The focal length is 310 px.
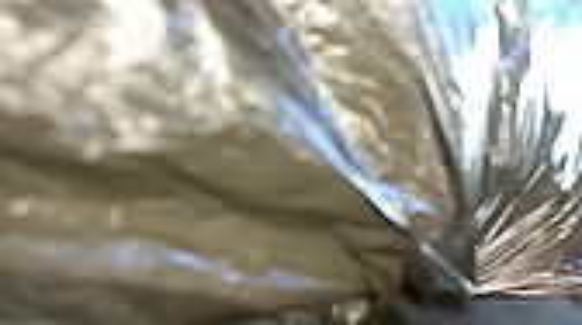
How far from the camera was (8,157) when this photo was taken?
0.100 metres

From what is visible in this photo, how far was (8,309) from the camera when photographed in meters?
0.102

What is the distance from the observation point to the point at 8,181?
0.100 metres

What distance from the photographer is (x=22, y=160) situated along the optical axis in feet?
0.335

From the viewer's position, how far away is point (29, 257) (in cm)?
10.3

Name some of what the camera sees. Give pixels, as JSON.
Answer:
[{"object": "trash bag", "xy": [216, 191]}]

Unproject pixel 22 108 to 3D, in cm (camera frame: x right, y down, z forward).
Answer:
(-8.5, -1.7, 10.0)

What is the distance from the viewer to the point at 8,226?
0.326ft

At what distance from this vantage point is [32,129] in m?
0.102

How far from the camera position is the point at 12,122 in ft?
0.326

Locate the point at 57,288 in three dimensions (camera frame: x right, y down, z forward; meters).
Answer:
(-0.080, 0.044, 0.108)
